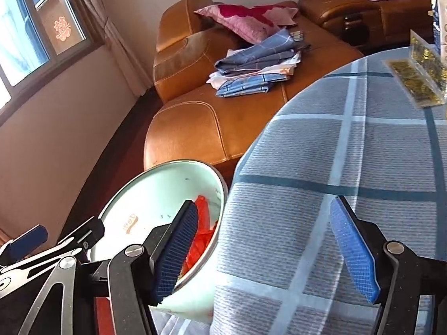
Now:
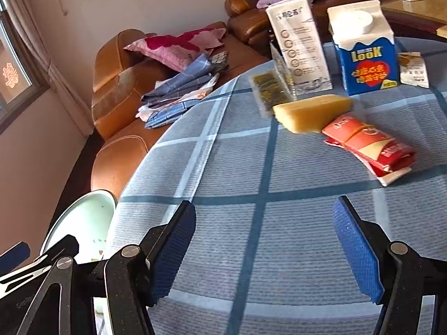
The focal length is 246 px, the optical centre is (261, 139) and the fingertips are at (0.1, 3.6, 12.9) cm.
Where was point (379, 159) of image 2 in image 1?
out of view
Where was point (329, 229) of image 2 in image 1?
out of view
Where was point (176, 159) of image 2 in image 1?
[318, 137]
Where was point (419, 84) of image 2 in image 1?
out of view
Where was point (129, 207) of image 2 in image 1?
[260, 191]
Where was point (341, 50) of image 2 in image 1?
out of view
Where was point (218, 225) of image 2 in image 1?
[399, 225]
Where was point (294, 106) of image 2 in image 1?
out of view
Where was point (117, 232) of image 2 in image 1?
[243, 222]
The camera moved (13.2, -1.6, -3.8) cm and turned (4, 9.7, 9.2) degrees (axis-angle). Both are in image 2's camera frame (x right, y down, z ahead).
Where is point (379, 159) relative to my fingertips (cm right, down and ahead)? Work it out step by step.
In image 1: out of view, so can't triangulate
Depth by eye: about 17.7 cm
Right of the camera: about 9.3 cm
Down from the camera: about 1.6 cm
Offset = (right, down, depth) - fingertips = (9.3, 1.6, 17.7) - (0.1, 3.6, 12.9) = (9.2, -2.0, 4.8) cm
Between the fingers? no
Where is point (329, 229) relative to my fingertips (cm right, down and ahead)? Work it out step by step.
In image 1: out of view, so can't triangulate
Depth by eye: about 17.7 cm
Right of the camera: about 5.2 cm
Down from the camera: about 7.0 cm
Offset = (right, down, depth) - fingertips = (5.2, 7.0, 17.7) - (0.1, 3.6, 12.9) = (5.1, 3.4, 4.8) cm
Between the fingers? no
